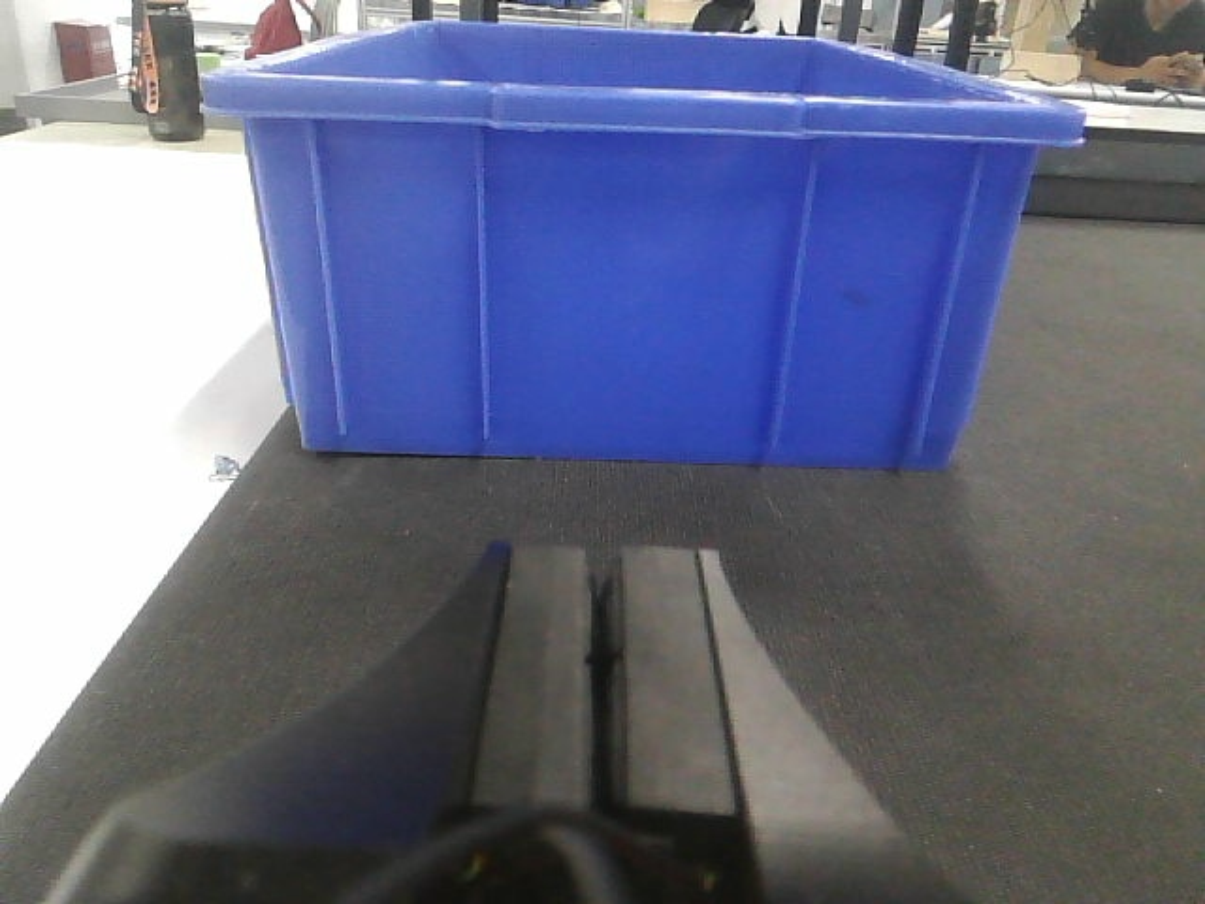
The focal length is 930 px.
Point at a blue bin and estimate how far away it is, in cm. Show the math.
Pixel: (641, 264)
Opposite edges: (258, 233), (1010, 255)
Apparent size = √((1010 - 258)² + (255 - 233)²) = 752 px
Physical size ≈ 32.4 cm
Depth = focal length · physical size / apparent size = 930 · 32.4 / 752 = 40.1 cm
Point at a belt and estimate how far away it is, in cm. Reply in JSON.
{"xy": [1055, 624], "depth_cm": 34.8}
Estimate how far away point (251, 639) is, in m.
0.322
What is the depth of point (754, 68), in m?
0.775
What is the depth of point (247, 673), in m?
0.306
